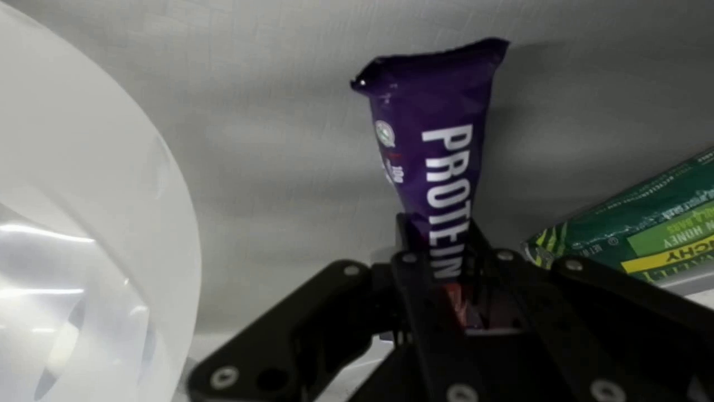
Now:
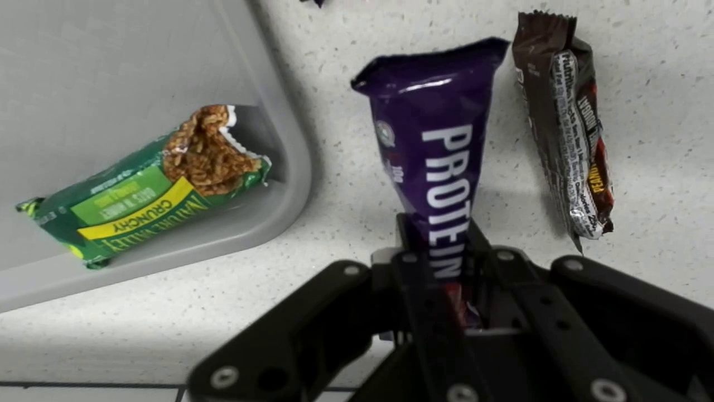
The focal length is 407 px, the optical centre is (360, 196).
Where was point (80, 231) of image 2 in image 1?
[623, 264]
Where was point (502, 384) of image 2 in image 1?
on the gripper
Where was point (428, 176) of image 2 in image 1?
moved
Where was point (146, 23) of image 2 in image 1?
out of view
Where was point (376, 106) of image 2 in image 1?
on the gripper
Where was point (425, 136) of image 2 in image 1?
moved
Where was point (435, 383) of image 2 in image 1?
on the gripper
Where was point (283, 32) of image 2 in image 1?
out of view
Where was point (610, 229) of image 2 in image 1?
out of view
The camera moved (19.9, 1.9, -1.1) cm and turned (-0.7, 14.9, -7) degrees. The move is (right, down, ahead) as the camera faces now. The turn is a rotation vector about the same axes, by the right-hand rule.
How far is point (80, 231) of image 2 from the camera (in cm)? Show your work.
Match in image 1: (623, 264)
Lens distortion: small
Corrected for the turn = (623, 264) rotated by (0.7, -14.9, 7) degrees = (484, 273)
Parallax in x = 484 - 80 = 404 px
Pixels from centre = 484 - 360 = 124 px
Depth = (focal length × move right - pixels from centre × move ahead) / parallax = (407 × 19.9 - 124 × (-1.1)) / 404 = (8099.3 - (-136.4)) / 404 = 8235.7 / 404 = 20.4 cm
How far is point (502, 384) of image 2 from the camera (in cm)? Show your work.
Match in image 1: it moves with the camera, so can't triangulate
Depth by eye ≈ 8.1 cm
